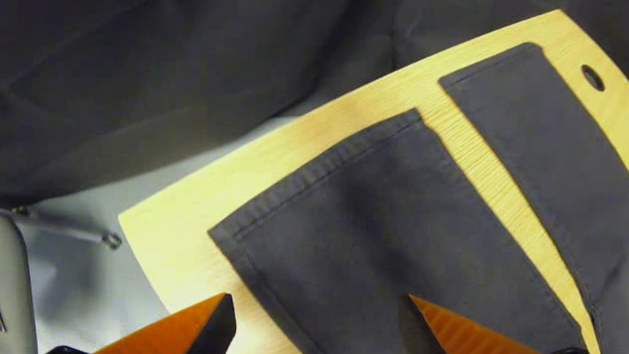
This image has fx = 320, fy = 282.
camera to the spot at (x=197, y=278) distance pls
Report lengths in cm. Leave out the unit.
18.3

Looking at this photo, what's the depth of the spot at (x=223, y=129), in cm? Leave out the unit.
90.4

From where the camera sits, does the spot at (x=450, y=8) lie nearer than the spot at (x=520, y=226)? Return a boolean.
false

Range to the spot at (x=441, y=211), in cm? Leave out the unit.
19.7

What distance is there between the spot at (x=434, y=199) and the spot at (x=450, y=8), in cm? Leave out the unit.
71.6

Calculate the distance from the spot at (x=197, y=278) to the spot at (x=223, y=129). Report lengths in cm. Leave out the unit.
78.2

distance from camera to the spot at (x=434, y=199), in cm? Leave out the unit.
19.8

